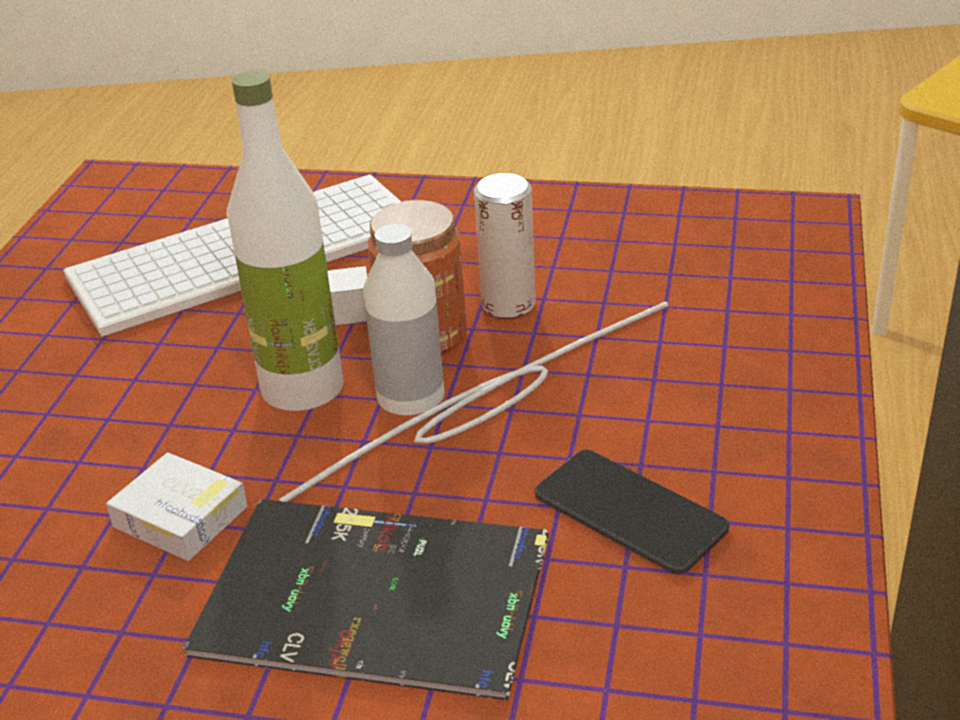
Query: closest to cam between the phone near (633, 511) and the cube near (348, 295)?
Result: Looks like the phone.
Query: Given the point at (198, 177) and the bottle near (403, 326), return the one closer to the camera.
Result: I'd say the bottle near (403, 326).
Query: Who's farther from the camera here, the point at (716, 695) or the point at (715, 466)?
Result: Probably the point at (715, 466).
Query: Distance of the point at (655, 45) from the lens in inches? A rough figure will do.
Result: About 141 inches from the camera.
Query: I'm wondering how far the bottle near (403, 326) is from the phone near (633, 511). Measure in inches. A rough figure will do.
Result: About 10 inches.
Query: camera to the point at (237, 472) distance pls
Measure in inches. A rough figure will do.
Result: 44 inches, roughly.
Query: The point at (223, 450) — depth in inches? A rough figure will do.
Result: Its depth is about 45 inches.
